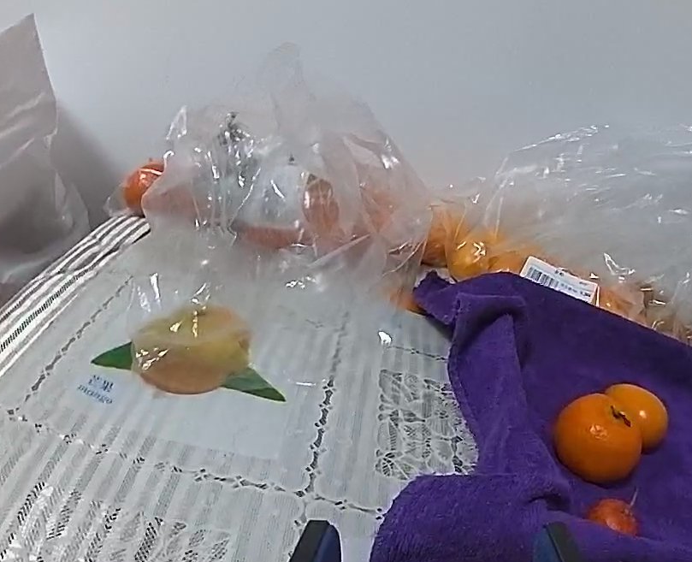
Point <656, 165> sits 383 mm from the camera.
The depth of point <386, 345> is 286 mm.
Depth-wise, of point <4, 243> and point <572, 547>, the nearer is point <572, 547>.
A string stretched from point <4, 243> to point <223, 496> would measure 329 mm.
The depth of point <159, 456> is 181 mm.
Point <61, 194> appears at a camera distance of 409 mm.
